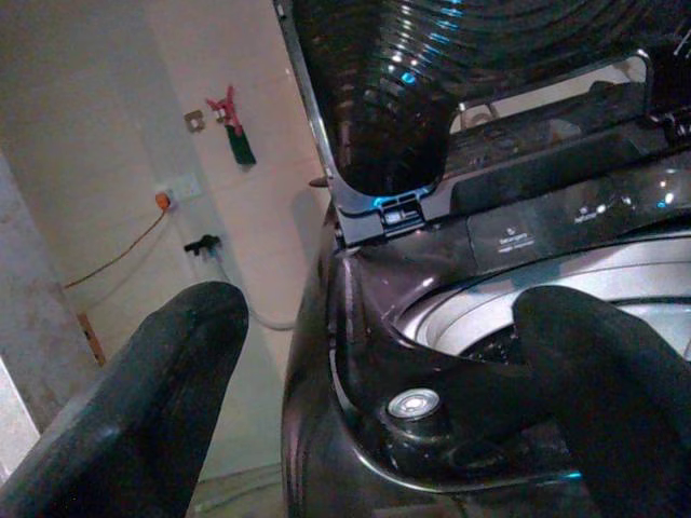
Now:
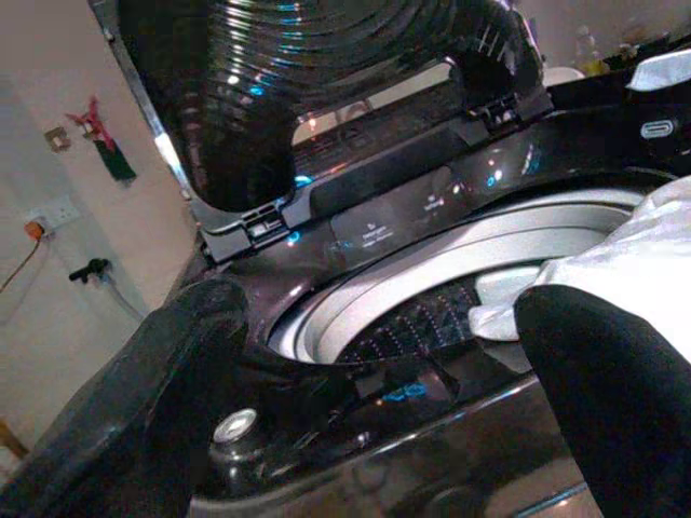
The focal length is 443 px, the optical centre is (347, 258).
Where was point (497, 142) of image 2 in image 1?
[674, 156]
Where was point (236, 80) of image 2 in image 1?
[400, 57]
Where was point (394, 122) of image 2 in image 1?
[549, 124]
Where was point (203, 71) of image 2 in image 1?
[367, 46]
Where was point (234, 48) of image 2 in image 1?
[403, 22]
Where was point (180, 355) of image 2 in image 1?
on the gripper
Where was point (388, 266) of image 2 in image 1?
[516, 278]
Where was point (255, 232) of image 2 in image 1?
[390, 220]
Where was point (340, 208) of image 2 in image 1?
[481, 207]
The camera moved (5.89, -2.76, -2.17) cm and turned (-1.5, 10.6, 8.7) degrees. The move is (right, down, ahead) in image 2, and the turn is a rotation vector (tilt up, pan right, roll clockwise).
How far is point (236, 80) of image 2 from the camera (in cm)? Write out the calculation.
Match in image 1: (400, 57)
Lens distortion: small
Corrected for the turn = (400, 57) rotated by (1.5, -10.6, -8.7) degrees = (286, 43)
Shift in x = 286 - 236 = 50 px
Pixels from centre = 286 - 347 = -61 px
Depth = (focal length * move right - pixels from centre * move ahead) / shift = (443 * 5.89 - (-61) * (-2.17)) / 50 = (2609.27 - 132.37) / 50 = 2476.9 / 50 = 49.5 cm
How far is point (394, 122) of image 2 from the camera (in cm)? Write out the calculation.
Match in image 1: (549, 124)
Lens distortion: small
Corrected for the turn = (549, 124) rotated by (1.5, -10.6, -8.7) degrees = (437, 98)
Shift in x = 437 - 394 = 43 px
Pixels from centre = 437 - 347 = 90 px
Depth = (focal length * move right - pixels from centre * move ahead) / shift = (443 * 5.89 - 90 * (-2.17)) / 43 = (2609.27 - (-195.3)) / 43 = 2804.57 / 43 = 65.2 cm
